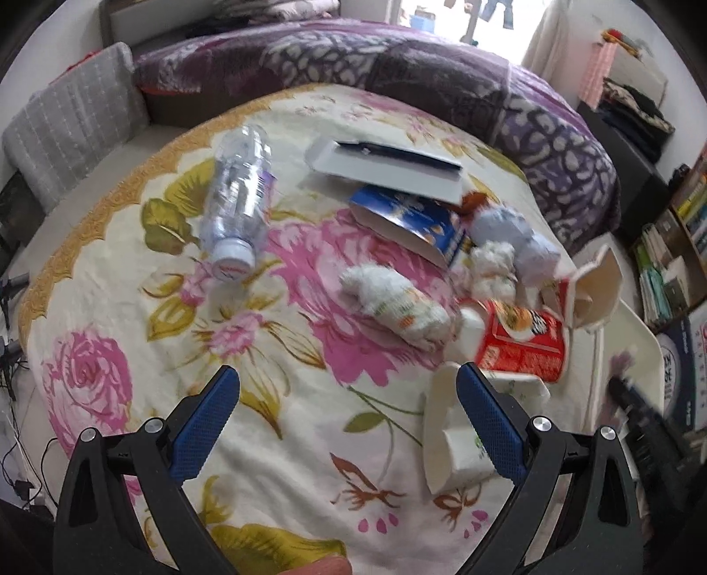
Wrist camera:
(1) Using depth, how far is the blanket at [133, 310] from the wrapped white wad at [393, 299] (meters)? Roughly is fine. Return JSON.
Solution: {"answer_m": 0.21}
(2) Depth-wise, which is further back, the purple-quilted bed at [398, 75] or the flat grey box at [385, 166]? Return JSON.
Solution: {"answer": "purple-quilted bed"}
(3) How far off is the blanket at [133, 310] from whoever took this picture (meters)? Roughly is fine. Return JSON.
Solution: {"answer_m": 0.18}
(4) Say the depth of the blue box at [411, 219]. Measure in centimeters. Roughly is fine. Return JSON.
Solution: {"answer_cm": 22}
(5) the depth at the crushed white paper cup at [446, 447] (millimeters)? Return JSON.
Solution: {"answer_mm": 127}
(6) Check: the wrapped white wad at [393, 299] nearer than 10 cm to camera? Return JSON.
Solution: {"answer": false}
